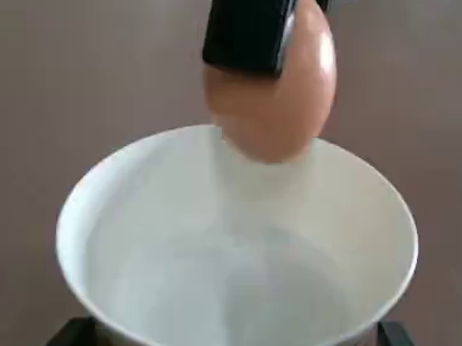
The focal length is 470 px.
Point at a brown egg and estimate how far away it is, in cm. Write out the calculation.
Position in the image: (270, 117)
Edges: (224, 132), (333, 45)
Size in the image = √((333 − 224)² + (132 − 45)²) = 139 px
True size ≈ 4.9 cm
Distance from the camera = focal length × true size / size in the image = 470 × 4.9 / 139 = 16.6 cm
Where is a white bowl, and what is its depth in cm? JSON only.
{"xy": [238, 275], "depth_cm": 18.9}
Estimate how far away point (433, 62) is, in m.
0.433
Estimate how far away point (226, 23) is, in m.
0.145
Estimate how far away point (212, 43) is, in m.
0.147
